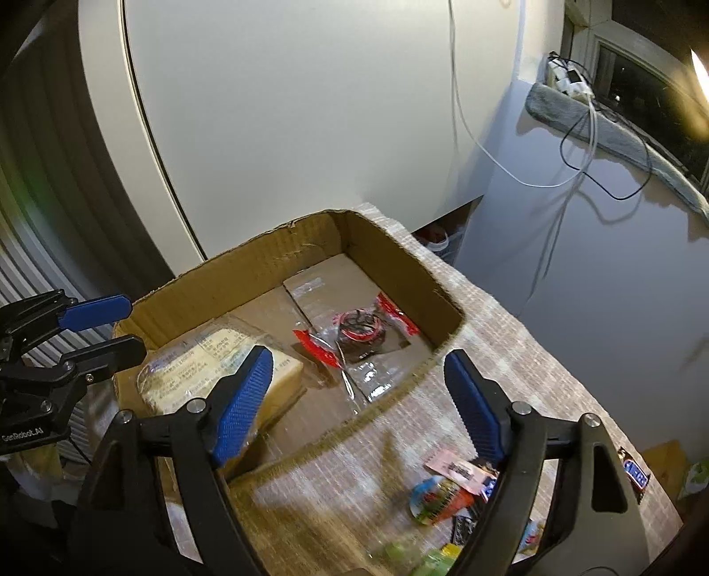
From the lens, the cardboard box at (284,261) is about 27.1 cm away.
As the crow flies, point (295,377) to the cardboard box at (284,261) is 12.5 cm.
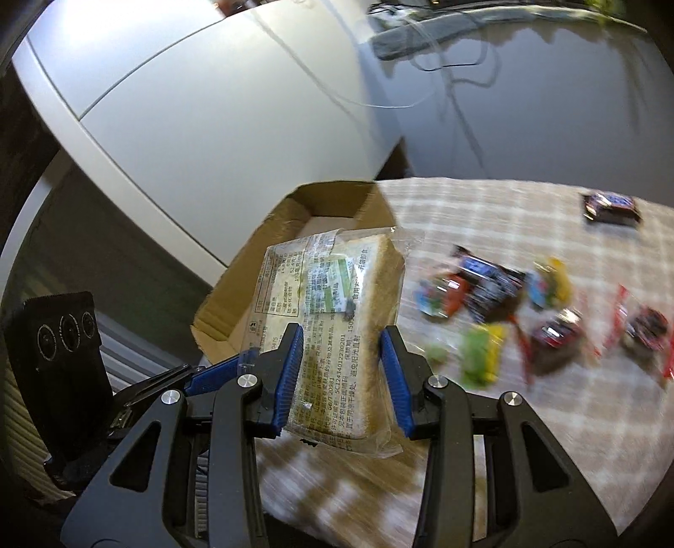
From the lens, point (495,243) is about 22.9 cm away.
As the crow flies, point (383,46) to point (161,76) is 53.2 cm.
